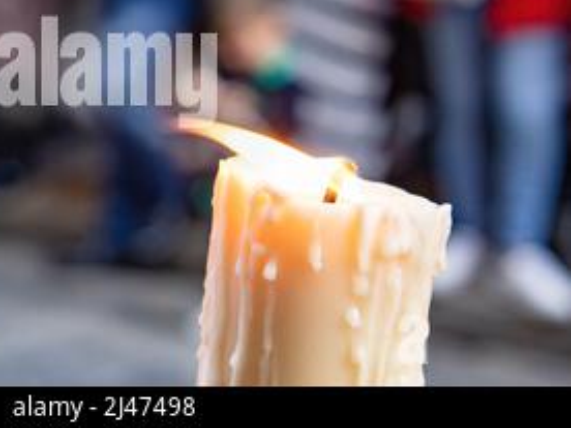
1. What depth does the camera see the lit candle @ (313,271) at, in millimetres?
540 millimetres
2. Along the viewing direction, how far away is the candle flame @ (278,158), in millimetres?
562 millimetres
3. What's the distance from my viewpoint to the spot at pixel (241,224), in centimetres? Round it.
55 centimetres
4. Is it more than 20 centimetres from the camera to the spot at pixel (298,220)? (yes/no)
Yes
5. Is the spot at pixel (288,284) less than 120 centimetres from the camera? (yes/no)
Yes
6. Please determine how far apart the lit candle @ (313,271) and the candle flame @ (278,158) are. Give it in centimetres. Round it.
3 centimetres
